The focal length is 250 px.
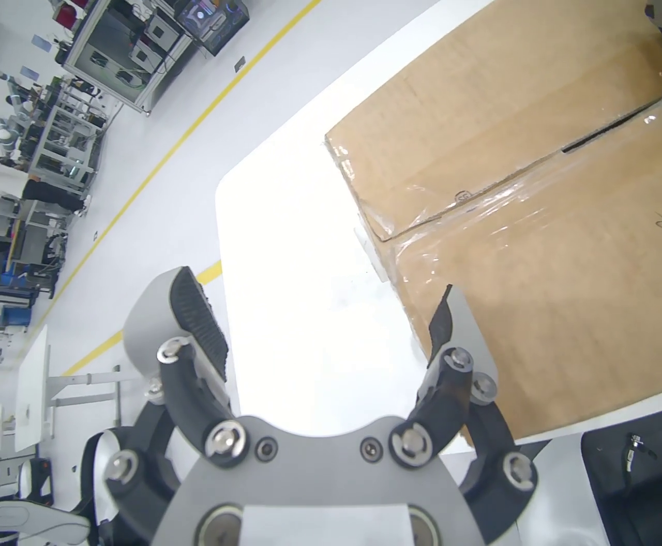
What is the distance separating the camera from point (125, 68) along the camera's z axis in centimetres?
232.7

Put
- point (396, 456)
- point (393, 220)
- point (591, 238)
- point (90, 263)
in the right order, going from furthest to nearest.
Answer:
point (90, 263) > point (393, 220) > point (591, 238) > point (396, 456)

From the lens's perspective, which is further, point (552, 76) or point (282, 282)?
point (282, 282)

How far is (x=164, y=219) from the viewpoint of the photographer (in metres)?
2.001

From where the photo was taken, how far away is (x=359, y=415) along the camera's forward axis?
312 millimetres

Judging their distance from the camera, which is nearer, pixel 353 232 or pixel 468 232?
pixel 468 232

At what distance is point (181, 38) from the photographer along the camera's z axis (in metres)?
2.192

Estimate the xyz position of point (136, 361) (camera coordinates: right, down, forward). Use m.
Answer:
(-0.069, 0.032, 0.088)

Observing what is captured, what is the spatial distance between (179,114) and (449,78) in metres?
2.898

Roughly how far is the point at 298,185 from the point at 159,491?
438 mm

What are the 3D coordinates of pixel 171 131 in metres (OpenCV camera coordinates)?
(-1.429, -1.357, 2.259)

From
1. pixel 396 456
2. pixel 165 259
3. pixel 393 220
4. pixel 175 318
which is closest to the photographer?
pixel 396 456

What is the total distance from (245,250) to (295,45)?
1.770 m

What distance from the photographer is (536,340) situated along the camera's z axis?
0.120 m

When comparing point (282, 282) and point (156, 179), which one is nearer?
point (282, 282)

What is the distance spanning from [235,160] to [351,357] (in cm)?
166.7

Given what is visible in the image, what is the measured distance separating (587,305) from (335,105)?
0.459 metres

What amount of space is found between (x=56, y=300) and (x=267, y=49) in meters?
4.603

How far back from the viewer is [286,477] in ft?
0.184

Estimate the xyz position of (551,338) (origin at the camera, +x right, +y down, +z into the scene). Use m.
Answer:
(0.114, 0.032, 0.117)

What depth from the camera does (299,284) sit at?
1.315 ft

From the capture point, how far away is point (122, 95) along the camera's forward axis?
248.4 centimetres

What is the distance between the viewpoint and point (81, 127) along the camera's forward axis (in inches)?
140.22
